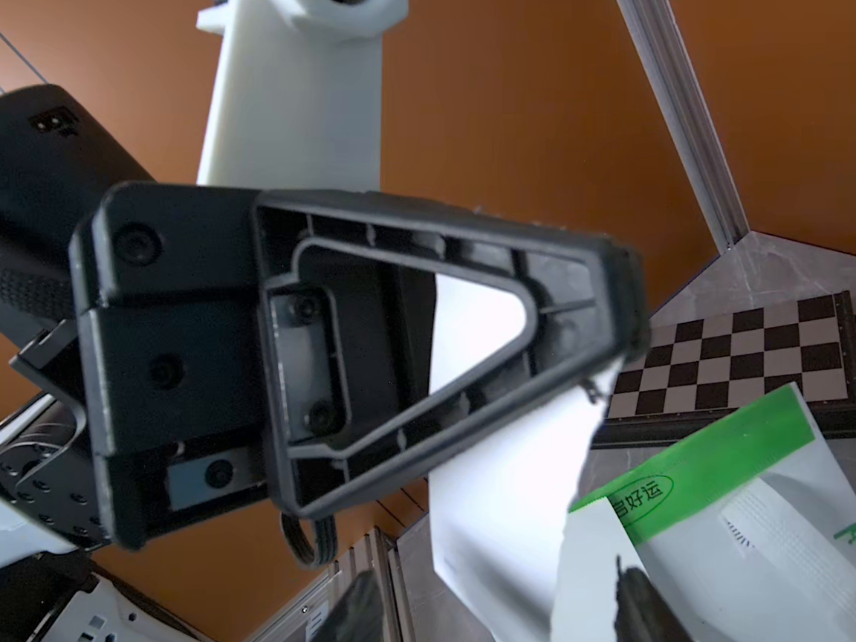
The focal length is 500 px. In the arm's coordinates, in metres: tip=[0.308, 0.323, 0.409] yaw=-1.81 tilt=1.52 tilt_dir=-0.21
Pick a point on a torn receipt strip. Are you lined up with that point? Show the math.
Torn receipt strip: at (495, 515)
Going straight down, the gripper lands at: (504, 596)
Offset right in the picture ~ 0.004 m
Offset up in the picture ~ 0.008 m
Picture right, in the arm's axes = (cos(yaw), sin(yaw)) = (cos(-1.81), sin(-1.81)) = (-0.237, -0.972)
Picture up, in the arm's axes = (-sin(yaw), cos(yaw)) = (0.972, -0.237)
Move = offset right * picture right + offset up * picture up = 0.004 * (-0.237, -0.972) + 0.008 * (0.972, -0.237) = (0.007, -0.006) m
Target = tip + move = (0.308, 0.323) + (0.007, -0.006) = (0.315, 0.317) m
Distance to move = sqrt(0.007**2 + (-0.006)**2) = 0.009 m
Lined up (within 0.02 m)? 0.009 < 0.02, so yes
